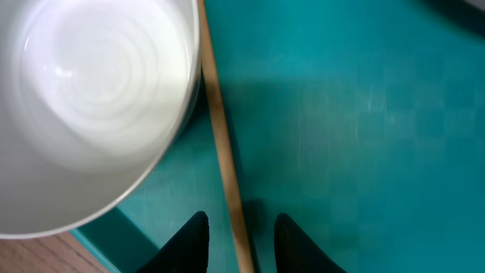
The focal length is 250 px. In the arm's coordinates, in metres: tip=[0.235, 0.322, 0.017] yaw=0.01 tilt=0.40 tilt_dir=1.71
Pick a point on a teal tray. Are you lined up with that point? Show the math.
Teal tray: pixel (351, 74)
Where the gripper would land: (242, 209)
Gap right in the picture ≈ 0.049 m
Gap up in the picture ≈ 0.063 m
Picture right, in the arm's axes = (cos(yaw), sin(yaw)) = (cos(0.01), sin(0.01)) = (1.000, 0.010)
Picture up, in the arm's axes = (-sin(yaw), cos(yaw)) = (-0.010, 1.000)
Move = gap right × picture right + gap up × picture up = 0.049 × (1.000, 0.010) + 0.063 × (-0.010, 1.000) = (0.048, 0.063) m
Target = tip + move = (0.235, 0.322) + (0.048, 0.063) = (0.283, 0.385) m
Length of the move = √(0.048² + 0.063²) = 0.079 m
Lined up (within 0.02 m)? 0.079 ≥ 0.02, so no
